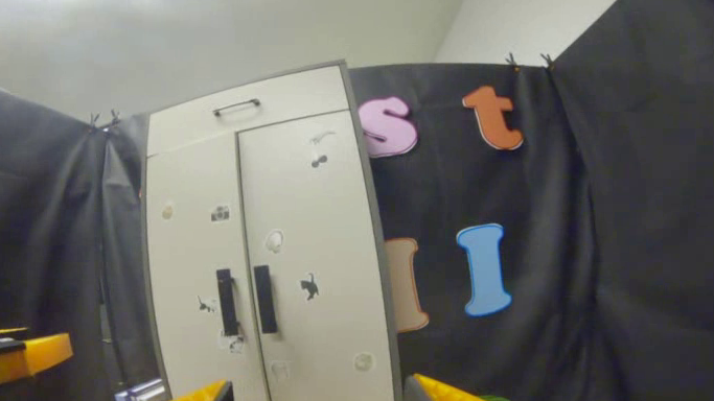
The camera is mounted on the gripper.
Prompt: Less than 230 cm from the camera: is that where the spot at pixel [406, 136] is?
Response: Yes

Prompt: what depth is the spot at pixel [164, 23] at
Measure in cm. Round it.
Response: Approx. 165 cm

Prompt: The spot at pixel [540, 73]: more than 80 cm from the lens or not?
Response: Yes

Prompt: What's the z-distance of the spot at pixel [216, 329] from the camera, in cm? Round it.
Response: Approx. 61 cm

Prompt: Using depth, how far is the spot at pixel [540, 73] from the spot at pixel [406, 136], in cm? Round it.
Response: Approx. 71 cm

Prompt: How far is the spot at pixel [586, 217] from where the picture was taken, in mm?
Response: Approx. 972 mm

